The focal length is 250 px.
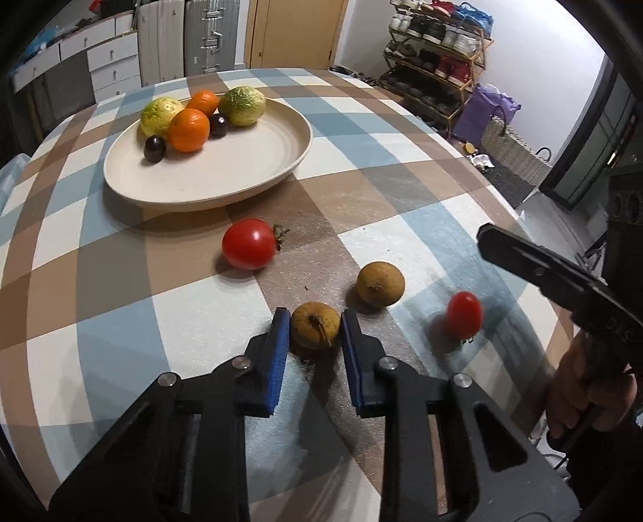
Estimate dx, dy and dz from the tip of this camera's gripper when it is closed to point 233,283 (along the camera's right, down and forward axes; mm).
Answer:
(-48, -16, 11)

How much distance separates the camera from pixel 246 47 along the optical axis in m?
1.528

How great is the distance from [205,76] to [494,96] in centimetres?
133.5

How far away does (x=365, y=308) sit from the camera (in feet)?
0.481

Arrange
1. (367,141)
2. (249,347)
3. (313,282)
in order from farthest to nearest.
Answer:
(367,141) > (313,282) > (249,347)

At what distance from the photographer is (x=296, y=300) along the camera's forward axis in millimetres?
143

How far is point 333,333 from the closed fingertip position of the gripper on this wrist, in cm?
1.7

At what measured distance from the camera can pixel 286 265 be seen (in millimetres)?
155

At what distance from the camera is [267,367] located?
0.077 m

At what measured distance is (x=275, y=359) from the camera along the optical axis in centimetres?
8.4

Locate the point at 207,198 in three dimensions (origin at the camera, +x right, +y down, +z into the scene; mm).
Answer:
(-65, -32, 139)

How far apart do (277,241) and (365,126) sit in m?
0.240

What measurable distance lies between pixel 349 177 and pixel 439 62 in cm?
152.5

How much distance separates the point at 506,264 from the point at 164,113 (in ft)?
0.962

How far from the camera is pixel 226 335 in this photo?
123 mm

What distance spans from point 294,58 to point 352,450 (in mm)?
2615

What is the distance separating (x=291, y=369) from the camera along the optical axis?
11.9 cm

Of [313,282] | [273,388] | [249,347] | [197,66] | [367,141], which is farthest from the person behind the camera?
[197,66]

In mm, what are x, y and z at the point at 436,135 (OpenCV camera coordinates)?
(204, -196, 348)

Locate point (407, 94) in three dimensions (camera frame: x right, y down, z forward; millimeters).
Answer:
(603, -1032, 1305)

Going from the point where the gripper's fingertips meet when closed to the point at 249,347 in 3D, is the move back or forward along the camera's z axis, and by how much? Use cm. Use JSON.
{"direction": "back", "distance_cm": 3.8}

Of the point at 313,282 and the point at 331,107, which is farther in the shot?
the point at 331,107

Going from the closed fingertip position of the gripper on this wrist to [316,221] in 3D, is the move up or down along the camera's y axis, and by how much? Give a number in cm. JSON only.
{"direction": "up", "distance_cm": 5.7}

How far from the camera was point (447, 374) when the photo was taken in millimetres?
127

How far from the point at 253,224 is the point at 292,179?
0.272ft

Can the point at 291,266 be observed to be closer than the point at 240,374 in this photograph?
No

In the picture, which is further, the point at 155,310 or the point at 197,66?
the point at 197,66
